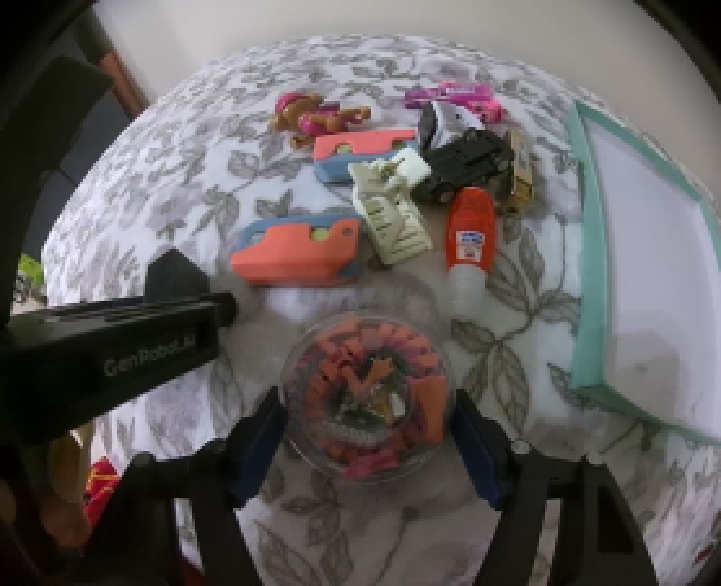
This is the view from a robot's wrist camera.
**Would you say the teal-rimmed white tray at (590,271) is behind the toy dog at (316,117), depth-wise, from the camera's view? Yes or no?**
No

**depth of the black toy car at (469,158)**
135 millimeters

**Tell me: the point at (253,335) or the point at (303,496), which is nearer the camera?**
The point at (303,496)

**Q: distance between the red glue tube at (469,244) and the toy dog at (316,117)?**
148 millimeters

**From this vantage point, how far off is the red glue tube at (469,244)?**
125 millimeters

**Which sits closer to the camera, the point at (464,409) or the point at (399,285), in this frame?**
The point at (464,409)

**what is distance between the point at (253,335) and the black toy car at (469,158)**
160 millimeters

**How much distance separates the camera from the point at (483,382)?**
122 millimeters

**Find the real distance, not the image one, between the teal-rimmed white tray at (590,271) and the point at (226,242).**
228 millimeters

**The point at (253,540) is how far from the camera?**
104 millimeters

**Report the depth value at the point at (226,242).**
167 millimeters

